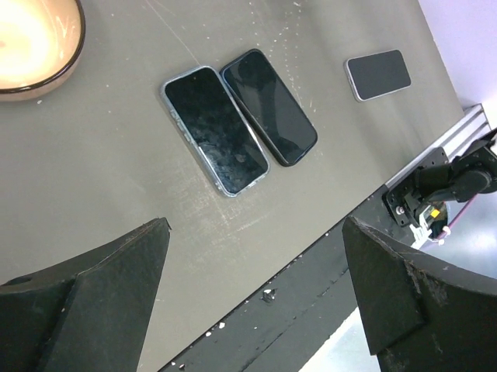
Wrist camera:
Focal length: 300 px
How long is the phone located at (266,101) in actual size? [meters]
0.149 meters
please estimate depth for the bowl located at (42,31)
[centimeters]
27.2 centimeters
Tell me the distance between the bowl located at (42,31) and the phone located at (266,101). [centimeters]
24.2 centimeters
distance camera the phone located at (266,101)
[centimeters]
39.1 centimeters
